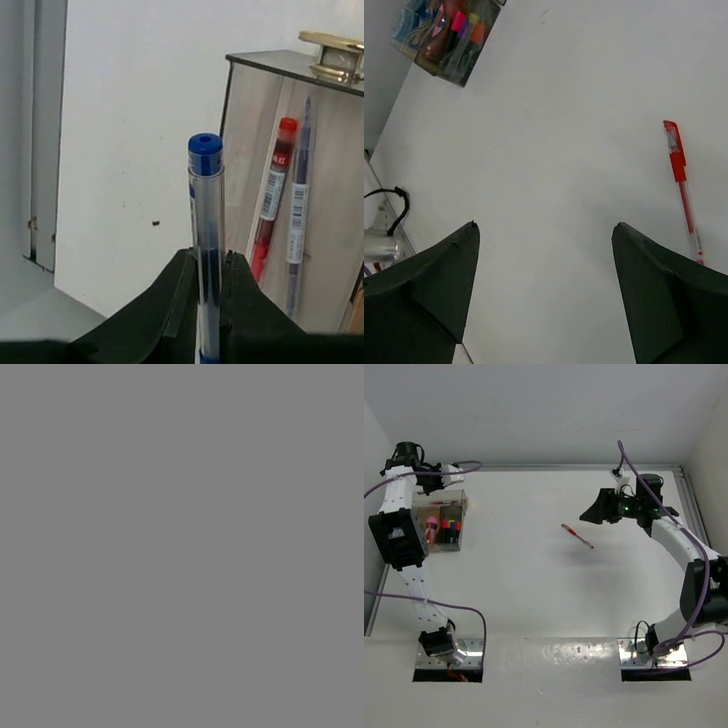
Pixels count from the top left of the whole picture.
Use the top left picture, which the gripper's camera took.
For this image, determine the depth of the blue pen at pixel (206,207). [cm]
around 12.9 cm
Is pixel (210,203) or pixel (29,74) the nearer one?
pixel (210,203)
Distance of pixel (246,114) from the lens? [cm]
around 25.4 cm
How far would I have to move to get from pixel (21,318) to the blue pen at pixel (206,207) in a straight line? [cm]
around 43.7 cm
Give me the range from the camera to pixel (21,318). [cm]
around 50.3 cm
